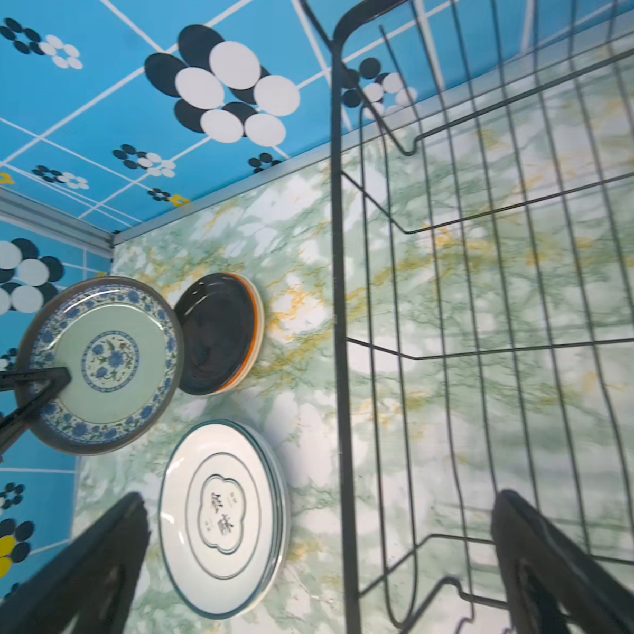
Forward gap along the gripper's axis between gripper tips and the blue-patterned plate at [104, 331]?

Something like 0.245 m.

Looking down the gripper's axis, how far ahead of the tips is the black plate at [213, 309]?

Roughly 0.355 m.

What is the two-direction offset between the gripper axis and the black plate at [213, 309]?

It's 0.130 m to the left and 0.119 m down in the gripper's frame.

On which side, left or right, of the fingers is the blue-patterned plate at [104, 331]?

Left, I think.

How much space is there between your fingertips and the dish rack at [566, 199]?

0.336 m, roughly.

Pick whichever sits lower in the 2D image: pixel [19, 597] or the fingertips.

In the 2D image, pixel [19, 597] appears lower than the fingertips.

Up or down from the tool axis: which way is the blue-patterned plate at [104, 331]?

It's down.

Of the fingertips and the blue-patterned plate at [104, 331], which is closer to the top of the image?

The blue-patterned plate at [104, 331] is nearer the top of the image than the fingertips.

